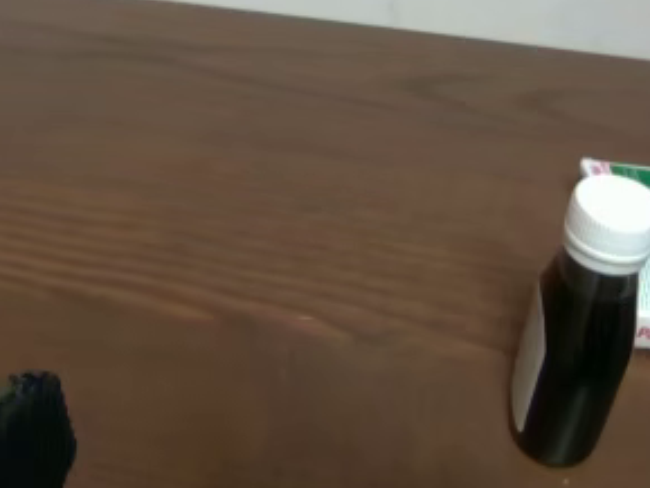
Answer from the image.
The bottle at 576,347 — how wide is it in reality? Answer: 3.7 cm.
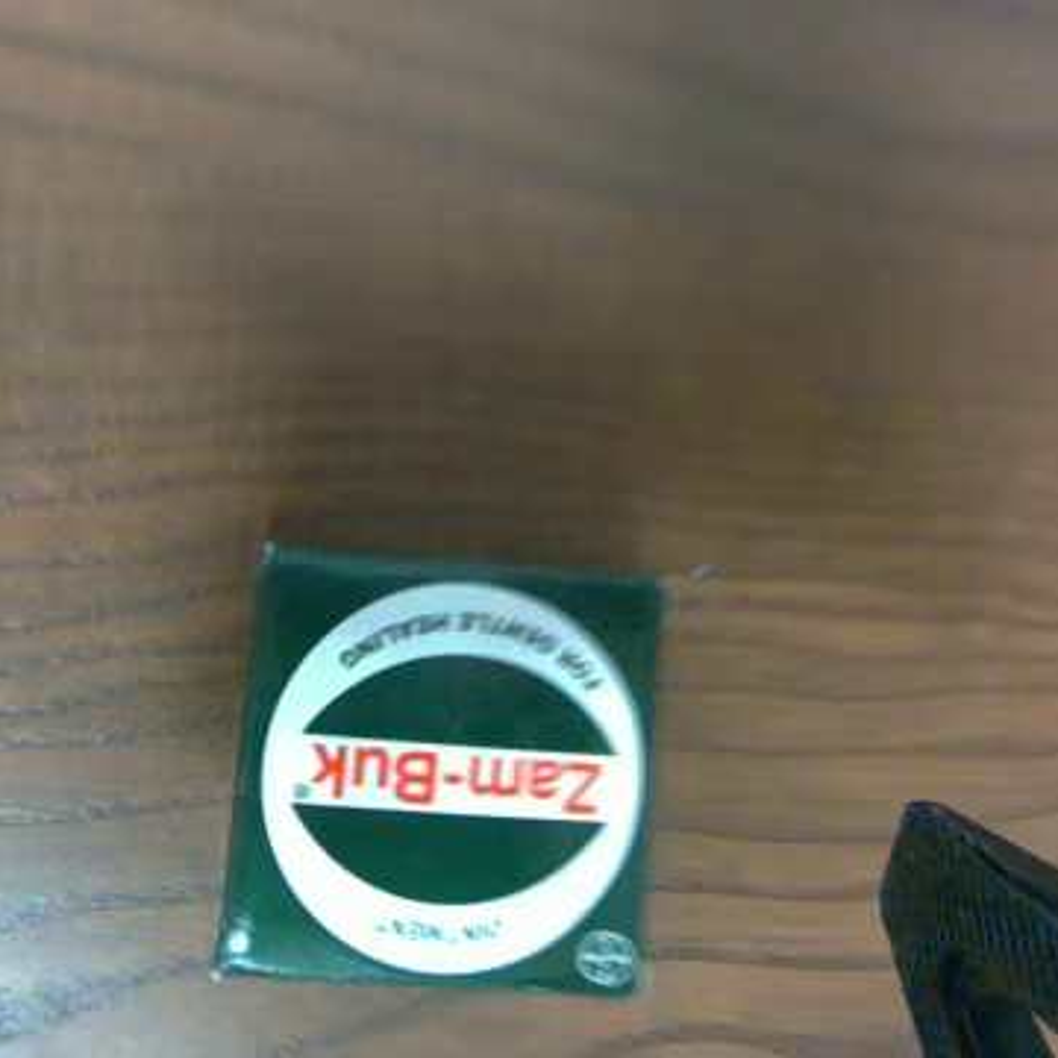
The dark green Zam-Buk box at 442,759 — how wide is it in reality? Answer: 6.0 cm.
